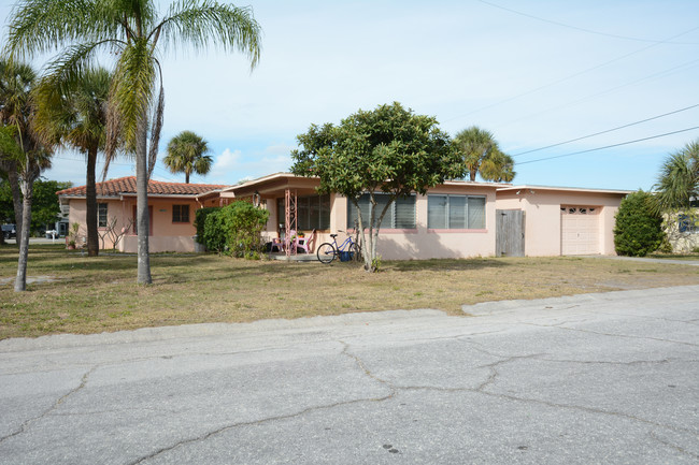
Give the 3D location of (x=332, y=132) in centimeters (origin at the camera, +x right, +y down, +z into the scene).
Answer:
(-42, -249, 1332)

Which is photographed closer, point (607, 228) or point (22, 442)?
point (22, 442)

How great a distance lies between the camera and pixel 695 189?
21219 mm

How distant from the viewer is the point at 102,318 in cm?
754

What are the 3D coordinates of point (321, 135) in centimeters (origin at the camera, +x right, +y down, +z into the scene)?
(-73, -249, 1378)

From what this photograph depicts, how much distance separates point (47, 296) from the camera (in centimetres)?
942

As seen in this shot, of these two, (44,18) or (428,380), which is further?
(44,18)

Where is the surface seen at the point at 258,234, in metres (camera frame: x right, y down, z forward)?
(-3.19, 0.08, 18.80)

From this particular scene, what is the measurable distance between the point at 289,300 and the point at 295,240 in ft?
32.9

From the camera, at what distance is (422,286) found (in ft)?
38.2

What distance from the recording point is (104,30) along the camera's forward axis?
10883 millimetres

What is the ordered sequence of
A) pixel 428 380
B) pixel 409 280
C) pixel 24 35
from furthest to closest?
1. pixel 409 280
2. pixel 24 35
3. pixel 428 380

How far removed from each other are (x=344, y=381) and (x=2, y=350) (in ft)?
13.1

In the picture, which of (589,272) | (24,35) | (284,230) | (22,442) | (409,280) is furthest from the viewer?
(284,230)

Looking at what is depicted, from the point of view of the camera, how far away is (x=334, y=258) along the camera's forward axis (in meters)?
18.4

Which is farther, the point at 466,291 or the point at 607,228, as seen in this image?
the point at 607,228

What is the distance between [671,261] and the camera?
63.7 ft

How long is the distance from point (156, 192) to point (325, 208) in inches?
463

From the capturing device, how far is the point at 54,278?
12477 millimetres

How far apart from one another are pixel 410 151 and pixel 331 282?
12.0ft

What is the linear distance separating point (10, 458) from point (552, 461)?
3240 mm

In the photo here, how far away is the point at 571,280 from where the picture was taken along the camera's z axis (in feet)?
42.3

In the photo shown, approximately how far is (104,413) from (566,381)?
3.82 metres
